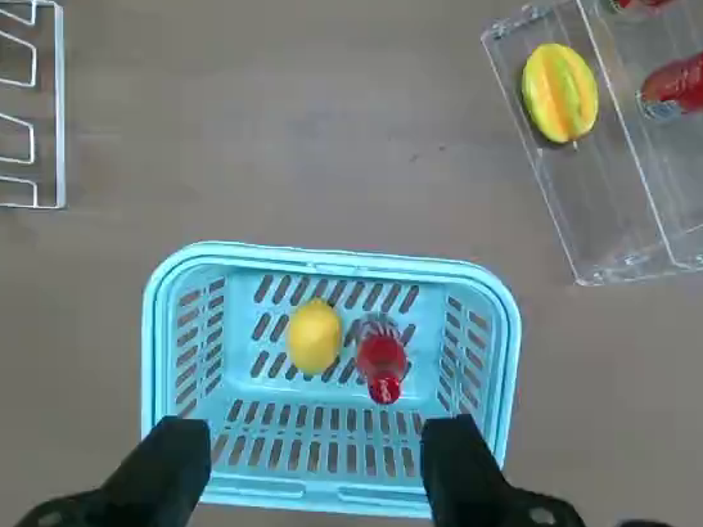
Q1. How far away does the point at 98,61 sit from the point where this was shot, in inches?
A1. 22.1 inches

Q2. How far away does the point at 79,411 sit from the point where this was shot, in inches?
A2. 24.2 inches

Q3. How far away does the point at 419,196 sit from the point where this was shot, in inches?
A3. 22.9 inches

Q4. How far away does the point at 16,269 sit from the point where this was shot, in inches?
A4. 23.3 inches

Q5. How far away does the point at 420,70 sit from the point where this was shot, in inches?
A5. 22.2 inches

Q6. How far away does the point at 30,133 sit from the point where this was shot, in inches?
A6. 22.5 inches

